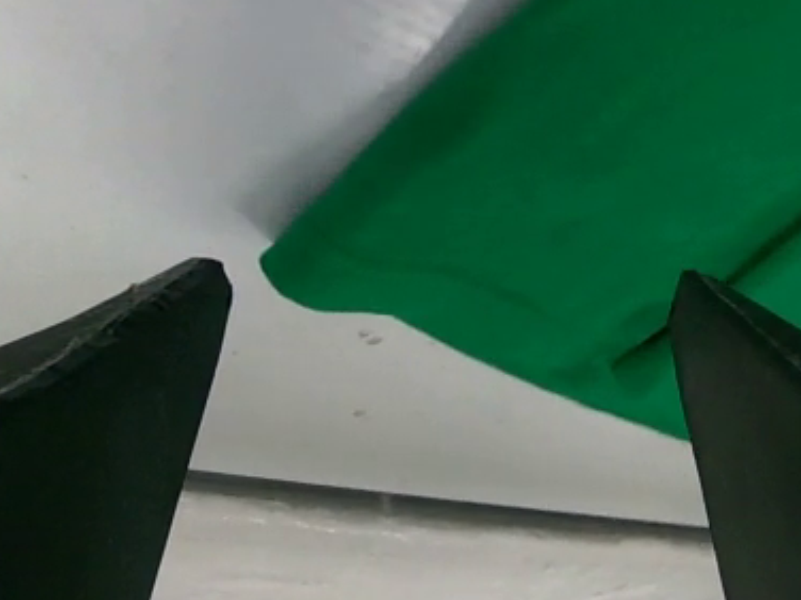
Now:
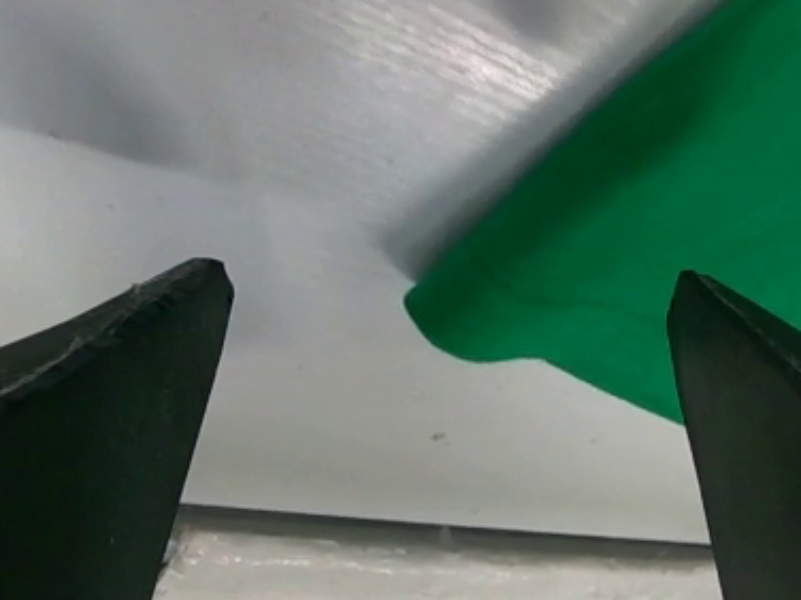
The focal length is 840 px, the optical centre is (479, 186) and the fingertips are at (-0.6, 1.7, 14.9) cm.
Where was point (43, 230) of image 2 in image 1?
[19, 244]
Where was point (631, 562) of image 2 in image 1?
[557, 533]
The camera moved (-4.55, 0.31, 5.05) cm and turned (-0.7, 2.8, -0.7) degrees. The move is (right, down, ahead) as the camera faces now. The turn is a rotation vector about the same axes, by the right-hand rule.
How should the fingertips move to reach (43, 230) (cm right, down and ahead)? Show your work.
In image 1: (19, 244)
Lens distortion: small
With the camera's turn undone = (19, 244) rotated by (0.7, -2.8, 0.7) degrees = (-36, 229)
Disparity in x = -36 - 43 = -79 px
Pixels from centre = -36 - 479 = -515 px
Depth = (focal length * move right - pixels from centre * move ahead) / disparity = (840 * (-4.55) - (-515) * 5.05) / (-79) = (-3822 - (-2600.75)) / (-79) = -1221.25 / (-79) = 15.5 cm
Right of the camera = (x - centre x) * depth / focal length = (43 - 479) * 15.5 / 840 = -8.0 cm
Down from the camera = (y - centre y) * depth / focal length = (230 - 186) * 15.5 / 840 = 0.8 cm
From the fingertips = (right, down, depth) - fingertips = (-8.0, 0.8, 15.5) - (-0.6, 1.7, 14.9) = (-7.4, -0.9, 0.6) cm
Between the fingers? no
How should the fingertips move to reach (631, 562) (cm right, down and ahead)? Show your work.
In image 1: (557, 533)
Lens distortion: small
With the camera's turn undone = (557, 533) rotated by (0.7, -2.8, 0.7) degrees = (511, 521)
Disparity in x = 511 - 631 = -120 px
Pixels from centre = 511 - 479 = 32 px
Depth = (focal length * move right - pixels from centre * move ahead) / disparity = (840 * (-4.55) - 32 * 5.05) / (-120) = (-3822 - 161.6) / (-120) = -3983.6 / (-120) = 33.2 cm
Right of the camera: about 6.1 cm
Down from the camera: about 15.0 cm
From the fingertips = (right, down, depth) - fingertips = (6.1, 15.0, 33.2) - (-0.6, 1.7, 14.9) = (6.7, 13.3, 18.3) cm
Between the fingers? no
